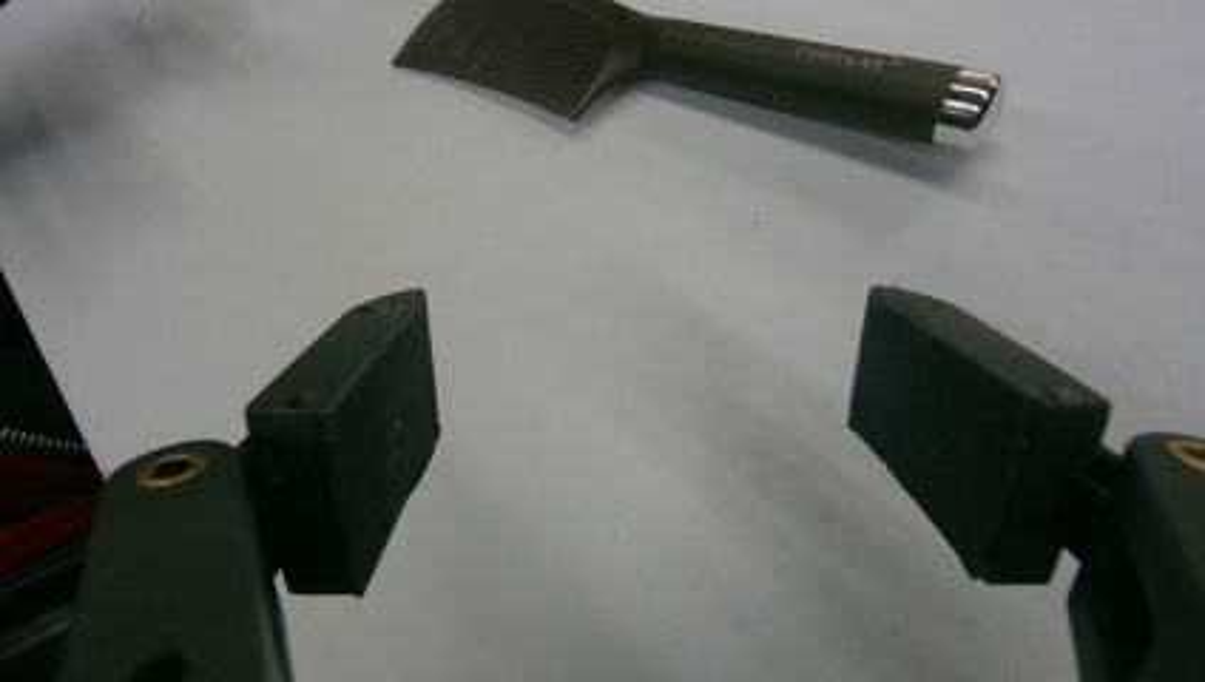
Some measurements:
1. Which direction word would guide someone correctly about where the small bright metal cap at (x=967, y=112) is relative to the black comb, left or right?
right
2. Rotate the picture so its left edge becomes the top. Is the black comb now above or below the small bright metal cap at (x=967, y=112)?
above
